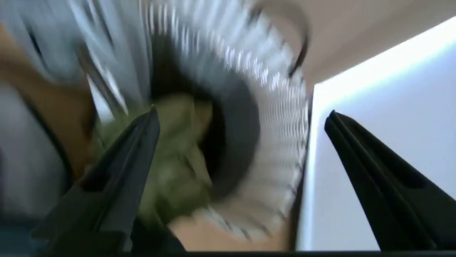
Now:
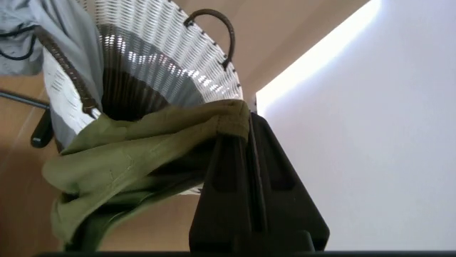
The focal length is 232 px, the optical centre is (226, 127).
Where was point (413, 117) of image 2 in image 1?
out of view
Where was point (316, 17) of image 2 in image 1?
[408, 14]
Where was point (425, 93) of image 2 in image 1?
out of view
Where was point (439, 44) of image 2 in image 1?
out of view
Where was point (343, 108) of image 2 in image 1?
[425, 134]
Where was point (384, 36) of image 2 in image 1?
out of view
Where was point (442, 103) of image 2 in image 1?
out of view
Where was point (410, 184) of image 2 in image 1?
out of view
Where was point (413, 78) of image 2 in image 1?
out of view
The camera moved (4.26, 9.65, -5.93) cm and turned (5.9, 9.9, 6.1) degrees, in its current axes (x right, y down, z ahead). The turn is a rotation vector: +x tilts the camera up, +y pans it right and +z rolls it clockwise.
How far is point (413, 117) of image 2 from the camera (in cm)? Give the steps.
Match in image 1: out of view, so can't triangulate
Depth ≈ 58.5 cm
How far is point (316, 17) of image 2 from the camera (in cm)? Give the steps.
Match in image 1: (408, 14)
Lens distortion: small
Without the rotation = (408, 14) rotated by (-5.9, -9.9, -6.1) degrees = (335, 38)
Shift in y = 38 - 17 = 21 px
Pixels from centre = 38 - 127 = -89 px
Depth = (focal length * move down - pixels from centre * move ahead) / shift = (232 * 9.65 - (-89) * (-5.93)) / 21 = (2238.8 - 527.77) / 21 = 1711.03 / 21 = 81.5 cm
